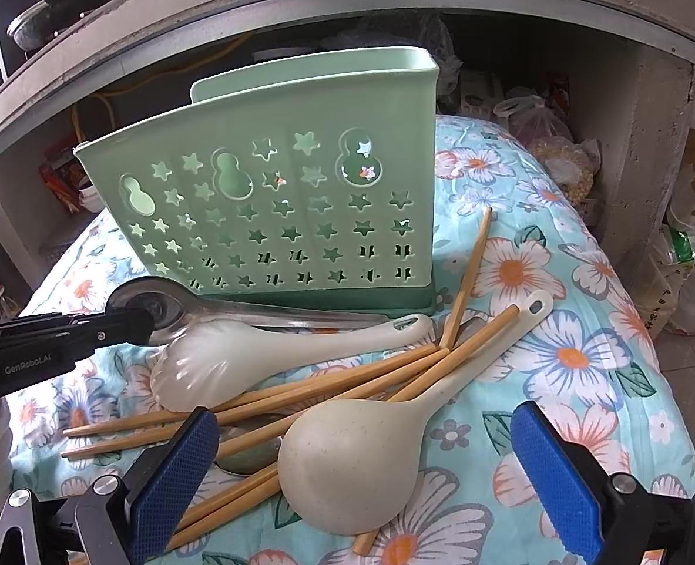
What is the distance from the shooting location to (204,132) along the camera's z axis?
140 millimetres

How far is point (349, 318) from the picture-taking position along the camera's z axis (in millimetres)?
214

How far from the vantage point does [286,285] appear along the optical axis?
8.23 inches

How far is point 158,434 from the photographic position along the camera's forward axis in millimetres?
164

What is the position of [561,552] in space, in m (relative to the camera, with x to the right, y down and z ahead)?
(0.089, 0.111, 0.099)

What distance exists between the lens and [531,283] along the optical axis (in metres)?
0.20

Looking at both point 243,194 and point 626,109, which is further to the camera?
point 626,109

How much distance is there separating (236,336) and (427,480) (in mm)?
127

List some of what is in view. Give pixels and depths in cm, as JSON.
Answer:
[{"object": "mint-green utensil holder", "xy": [278, 203], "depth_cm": 16.7}, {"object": "floral quilted cover", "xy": [571, 345], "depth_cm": 16.7}]

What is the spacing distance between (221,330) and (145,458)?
0.412 ft

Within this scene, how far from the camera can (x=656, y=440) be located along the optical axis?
0.12m

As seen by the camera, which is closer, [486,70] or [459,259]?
[459,259]

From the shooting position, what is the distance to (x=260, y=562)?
0.12m

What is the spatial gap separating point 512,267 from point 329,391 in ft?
0.45

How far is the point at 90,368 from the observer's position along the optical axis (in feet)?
0.67

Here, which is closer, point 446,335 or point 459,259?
point 446,335

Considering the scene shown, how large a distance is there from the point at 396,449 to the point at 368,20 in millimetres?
609

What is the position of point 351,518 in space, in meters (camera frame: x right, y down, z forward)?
(0.001, 0.091, 0.119)
